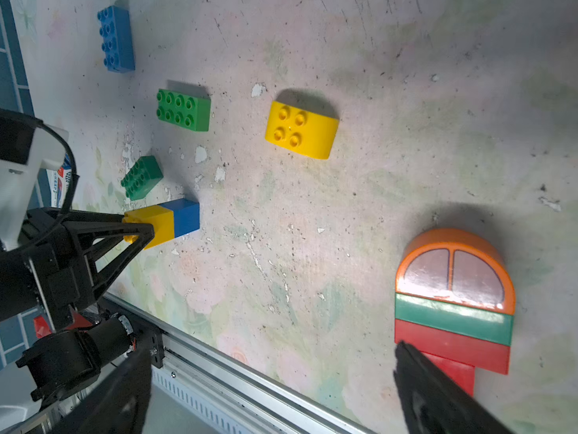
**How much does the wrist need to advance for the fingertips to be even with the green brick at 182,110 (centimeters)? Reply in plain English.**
Only counting the approach direction, the green brick at 182,110 is forward of the fingertip plane by 24 centimeters.

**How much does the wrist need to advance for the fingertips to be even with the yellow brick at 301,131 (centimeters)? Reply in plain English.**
Only counting the approach direction, the yellow brick at 301,131 is forward of the fingertip plane by 16 centimeters.

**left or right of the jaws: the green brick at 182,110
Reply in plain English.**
The lateral correction needed for the green brick at 182,110 is to the left.

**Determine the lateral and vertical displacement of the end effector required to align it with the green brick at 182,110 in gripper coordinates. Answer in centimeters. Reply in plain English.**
The in-plane displacement from the gripper axis to the green brick at 182,110 amounts to 9 centimeters to the left and 4 centimeters up.

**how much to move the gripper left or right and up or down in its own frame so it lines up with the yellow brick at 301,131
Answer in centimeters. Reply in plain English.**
To line the gripper up with the yellow brick at 301,131 in its own frame, it should move 3 centimeters to the right and 4 centimeters up.

